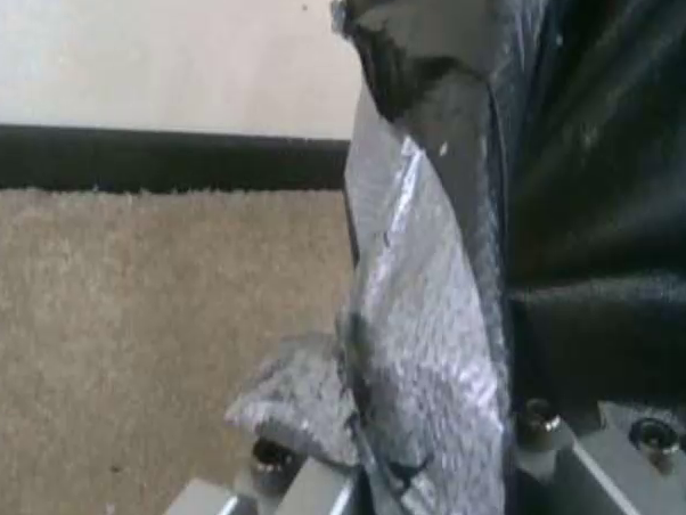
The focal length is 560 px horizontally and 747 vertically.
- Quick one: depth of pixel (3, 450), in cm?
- 41.8 cm.
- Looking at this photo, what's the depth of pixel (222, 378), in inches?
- 19.1 in from the camera.
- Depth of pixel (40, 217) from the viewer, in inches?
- Close to 19.6 in.
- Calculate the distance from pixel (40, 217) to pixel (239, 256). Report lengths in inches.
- Estimated: 6.7 in.
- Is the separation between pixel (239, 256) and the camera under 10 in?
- No.
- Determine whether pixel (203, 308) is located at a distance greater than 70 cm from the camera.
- No.
